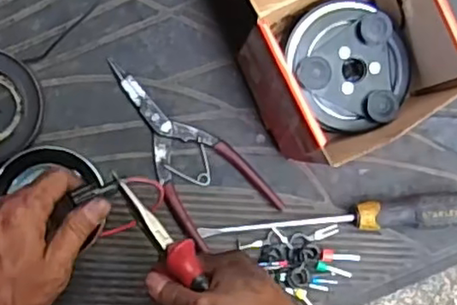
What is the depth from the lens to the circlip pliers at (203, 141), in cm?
53.6
